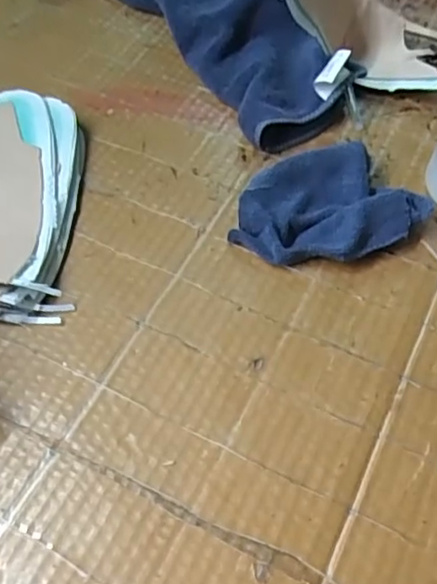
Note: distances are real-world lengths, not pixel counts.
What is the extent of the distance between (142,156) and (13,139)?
8.4cm

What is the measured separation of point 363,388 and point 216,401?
0.080 meters

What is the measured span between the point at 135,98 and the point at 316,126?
14.0 centimetres

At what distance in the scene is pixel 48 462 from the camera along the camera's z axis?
11.10 inches

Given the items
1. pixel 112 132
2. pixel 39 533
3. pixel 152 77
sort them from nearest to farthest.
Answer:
1. pixel 39 533
2. pixel 112 132
3. pixel 152 77

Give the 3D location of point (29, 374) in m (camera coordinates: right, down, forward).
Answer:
(-0.104, 0.047, 0.316)

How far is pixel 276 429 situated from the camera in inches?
11.37

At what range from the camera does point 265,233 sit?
359mm

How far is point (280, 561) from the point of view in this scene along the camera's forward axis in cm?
24.7

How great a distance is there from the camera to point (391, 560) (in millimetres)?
245

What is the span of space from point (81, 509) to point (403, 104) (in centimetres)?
36.6

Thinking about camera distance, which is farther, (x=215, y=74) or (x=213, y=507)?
(x=215, y=74)

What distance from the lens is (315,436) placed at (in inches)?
11.25

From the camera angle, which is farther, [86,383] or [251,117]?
[251,117]

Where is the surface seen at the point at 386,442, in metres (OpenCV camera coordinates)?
(0.086, 0.078, 0.281)

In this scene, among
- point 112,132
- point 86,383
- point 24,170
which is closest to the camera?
point 86,383

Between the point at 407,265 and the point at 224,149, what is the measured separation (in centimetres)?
15.5

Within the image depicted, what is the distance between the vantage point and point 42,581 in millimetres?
246

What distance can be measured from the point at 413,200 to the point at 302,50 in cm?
16.9

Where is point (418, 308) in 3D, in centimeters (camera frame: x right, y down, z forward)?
(11.8, 1.0, 33.4)

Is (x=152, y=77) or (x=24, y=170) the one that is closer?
(x=24, y=170)

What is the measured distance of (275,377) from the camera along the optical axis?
1.015 ft

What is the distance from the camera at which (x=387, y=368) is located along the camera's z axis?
1.017 ft
